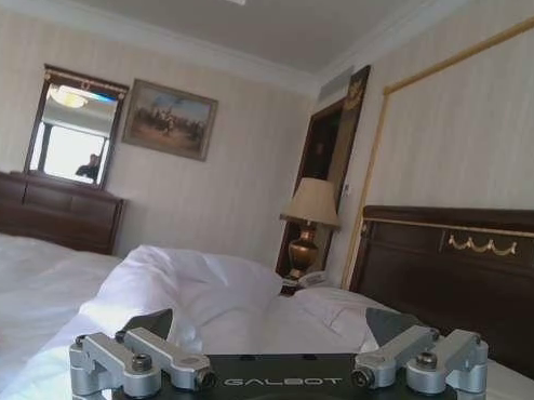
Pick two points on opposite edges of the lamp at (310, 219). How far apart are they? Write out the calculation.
Physical size ≈ 56.9 cm
Endpoints: (304, 177), (316, 259)
Apparent size = √((316 - 304)² + (259 - 177)²) = 83 px
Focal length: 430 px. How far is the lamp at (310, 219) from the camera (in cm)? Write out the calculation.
Depth = focal length · physical size / apparent size = 430 · 56.9 / 83 = 294.8 cm
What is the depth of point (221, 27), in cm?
357.4
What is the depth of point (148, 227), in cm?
397.6
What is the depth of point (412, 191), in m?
2.21
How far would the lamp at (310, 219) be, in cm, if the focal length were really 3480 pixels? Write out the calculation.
Depth = focal length · physical size / apparent size = 3480 · 56.9 / 83 = 2385.7 cm
